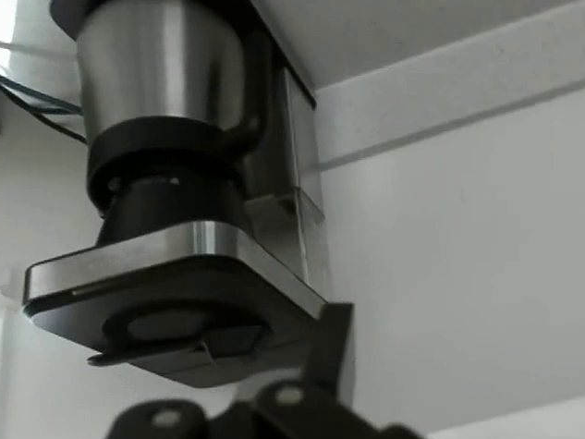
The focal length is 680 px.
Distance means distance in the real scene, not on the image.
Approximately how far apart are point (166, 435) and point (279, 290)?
43.5cm

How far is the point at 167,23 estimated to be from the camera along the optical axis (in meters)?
0.64

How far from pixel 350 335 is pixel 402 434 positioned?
0.05 meters

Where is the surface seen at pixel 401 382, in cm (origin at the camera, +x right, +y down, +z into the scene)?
(10.7, 16.0, 65.2)

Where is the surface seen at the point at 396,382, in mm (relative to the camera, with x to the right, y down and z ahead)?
(102, 160, 654)

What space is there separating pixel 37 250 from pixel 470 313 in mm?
554

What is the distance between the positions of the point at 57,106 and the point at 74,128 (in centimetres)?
5.6

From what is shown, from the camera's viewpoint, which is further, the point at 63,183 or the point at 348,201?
the point at 63,183

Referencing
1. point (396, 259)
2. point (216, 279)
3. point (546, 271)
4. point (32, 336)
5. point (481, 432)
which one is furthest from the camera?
point (32, 336)

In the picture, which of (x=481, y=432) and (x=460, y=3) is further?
(x=460, y=3)

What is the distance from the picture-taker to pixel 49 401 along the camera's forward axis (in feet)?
2.73

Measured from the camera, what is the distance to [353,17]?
0.73 m

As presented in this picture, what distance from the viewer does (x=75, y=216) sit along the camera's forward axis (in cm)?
90.4

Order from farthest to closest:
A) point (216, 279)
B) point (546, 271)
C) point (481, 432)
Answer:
1. point (546, 271)
2. point (216, 279)
3. point (481, 432)

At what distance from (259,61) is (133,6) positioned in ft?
0.41

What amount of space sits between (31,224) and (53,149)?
0.348 feet

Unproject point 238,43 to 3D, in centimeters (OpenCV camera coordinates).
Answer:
(-4.8, -16.7, 67.5)

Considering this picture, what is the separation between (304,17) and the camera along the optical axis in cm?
72.8

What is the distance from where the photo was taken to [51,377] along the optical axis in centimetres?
84.5

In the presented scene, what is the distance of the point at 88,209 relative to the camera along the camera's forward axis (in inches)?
35.45

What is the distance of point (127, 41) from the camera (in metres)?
0.63

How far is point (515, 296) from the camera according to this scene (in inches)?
25.06
